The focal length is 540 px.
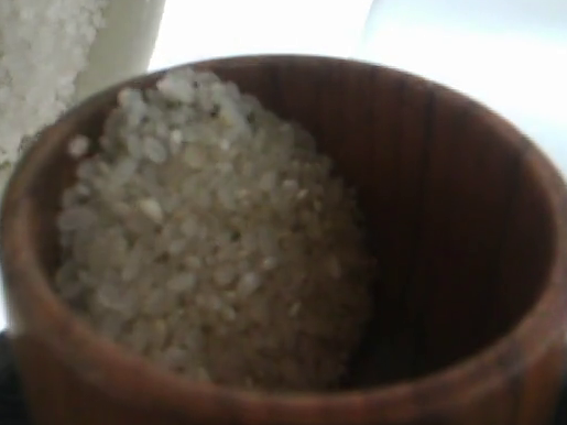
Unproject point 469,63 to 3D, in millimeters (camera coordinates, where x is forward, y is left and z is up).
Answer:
(500, -171, 137)

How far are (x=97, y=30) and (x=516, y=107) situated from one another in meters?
0.430

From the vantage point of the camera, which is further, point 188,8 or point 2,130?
point 188,8

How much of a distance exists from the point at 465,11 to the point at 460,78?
0.228 feet

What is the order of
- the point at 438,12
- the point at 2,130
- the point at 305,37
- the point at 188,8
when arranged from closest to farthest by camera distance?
the point at 2,130 → the point at 188,8 → the point at 305,37 → the point at 438,12

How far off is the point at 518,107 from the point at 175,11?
1.172ft

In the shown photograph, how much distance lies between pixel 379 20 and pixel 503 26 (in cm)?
11.4

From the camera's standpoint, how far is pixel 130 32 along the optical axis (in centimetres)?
14.7

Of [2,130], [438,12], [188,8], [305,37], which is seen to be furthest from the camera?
[438,12]

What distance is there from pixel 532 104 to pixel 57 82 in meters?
0.448

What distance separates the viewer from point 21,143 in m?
0.127

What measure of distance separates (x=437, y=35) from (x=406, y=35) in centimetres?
2.8

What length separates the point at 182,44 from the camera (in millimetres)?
243

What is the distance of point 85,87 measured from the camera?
142 mm

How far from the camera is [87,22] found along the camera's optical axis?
0.134 meters

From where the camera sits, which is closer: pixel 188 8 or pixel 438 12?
pixel 188 8

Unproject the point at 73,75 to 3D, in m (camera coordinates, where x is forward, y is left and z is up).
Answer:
(0.137, 0.053, 0.035)

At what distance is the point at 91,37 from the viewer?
5.45 inches

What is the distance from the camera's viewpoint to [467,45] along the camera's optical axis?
50.5 centimetres

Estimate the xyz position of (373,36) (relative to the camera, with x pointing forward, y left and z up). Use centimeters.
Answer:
(52.9, -8.8, 17.2)

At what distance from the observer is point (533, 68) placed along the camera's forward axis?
19.14 inches

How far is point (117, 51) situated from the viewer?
5.73 inches
